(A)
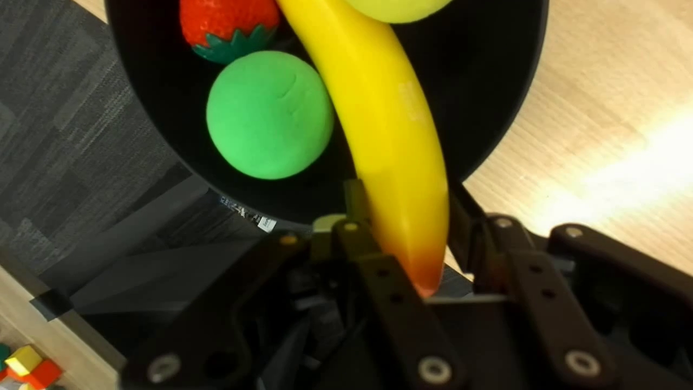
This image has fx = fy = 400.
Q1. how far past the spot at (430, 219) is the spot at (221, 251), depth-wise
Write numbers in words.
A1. One hundred seven centimetres

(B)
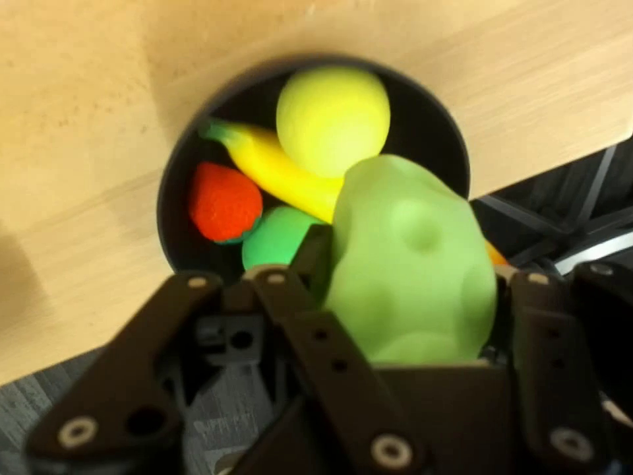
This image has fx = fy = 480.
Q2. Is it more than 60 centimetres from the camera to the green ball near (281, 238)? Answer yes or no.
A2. No

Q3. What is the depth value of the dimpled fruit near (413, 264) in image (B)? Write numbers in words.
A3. Fourteen centimetres

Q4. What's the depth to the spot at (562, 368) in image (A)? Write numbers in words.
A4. Seven centimetres

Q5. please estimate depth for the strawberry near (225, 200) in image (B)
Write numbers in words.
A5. Thirty centimetres

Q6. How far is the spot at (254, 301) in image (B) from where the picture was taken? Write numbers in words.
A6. Twelve centimetres

